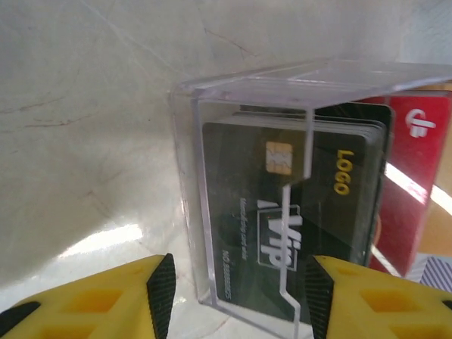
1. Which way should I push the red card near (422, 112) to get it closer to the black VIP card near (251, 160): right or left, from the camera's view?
left
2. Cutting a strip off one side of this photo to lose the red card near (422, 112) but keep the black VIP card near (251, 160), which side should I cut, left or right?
right
